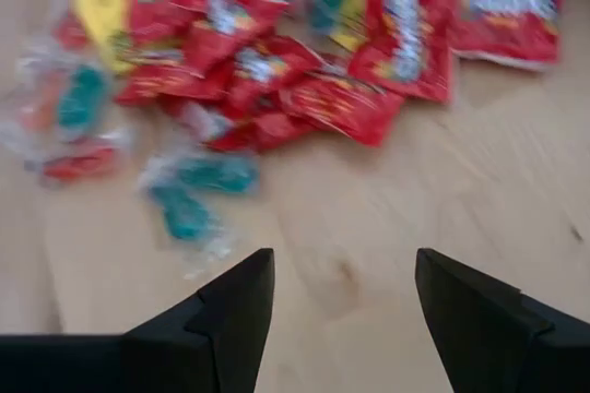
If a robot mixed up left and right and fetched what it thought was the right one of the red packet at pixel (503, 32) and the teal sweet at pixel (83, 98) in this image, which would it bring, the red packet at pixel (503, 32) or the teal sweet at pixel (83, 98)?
The teal sweet
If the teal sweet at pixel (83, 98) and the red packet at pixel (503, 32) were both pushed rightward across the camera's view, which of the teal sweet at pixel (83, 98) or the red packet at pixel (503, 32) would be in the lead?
The red packet
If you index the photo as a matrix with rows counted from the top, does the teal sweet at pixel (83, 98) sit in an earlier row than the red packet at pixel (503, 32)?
No
